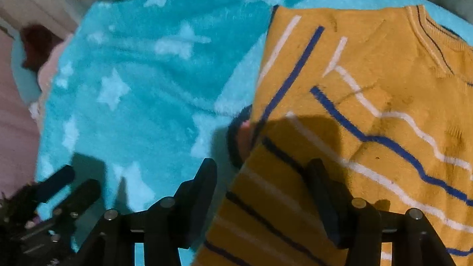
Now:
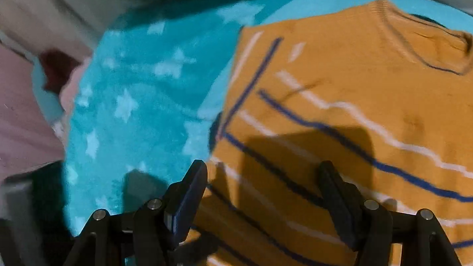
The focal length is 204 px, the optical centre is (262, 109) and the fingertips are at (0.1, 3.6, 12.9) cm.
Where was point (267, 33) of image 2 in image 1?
[306, 18]
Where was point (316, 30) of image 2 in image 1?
[359, 23]
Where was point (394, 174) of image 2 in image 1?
[438, 186]
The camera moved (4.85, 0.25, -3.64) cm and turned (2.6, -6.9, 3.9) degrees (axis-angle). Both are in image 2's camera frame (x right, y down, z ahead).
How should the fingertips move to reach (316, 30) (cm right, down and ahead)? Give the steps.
Same point in image 1: (359, 23)
Lens distortion: too large to triangulate
Estimated depth ≈ 19.4 cm
Right of the camera ≈ 5.6 cm
Down from the camera ≈ -8.2 cm
Offset = (right, down, depth) - fingertips = (5.6, -8.2, 19.4) - (0.1, 3.6, 12.9) = (5.5, -11.8, 6.5) cm
Would the fingertips close on that exact spot? no
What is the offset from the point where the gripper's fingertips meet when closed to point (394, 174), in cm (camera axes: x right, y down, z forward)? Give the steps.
Same point in image 1: (438, 186)
Lens distortion: too large to triangulate
Estimated depth ≈ 11.4 cm
Right of the camera ≈ 9.1 cm
Down from the camera ≈ 4.5 cm
Offset = (right, down, depth) - fingertips = (9.1, 4.5, 11.4) - (0.1, 3.6, 12.9) = (9.0, 0.9, -1.5) cm
Would the fingertips close on that exact spot? no
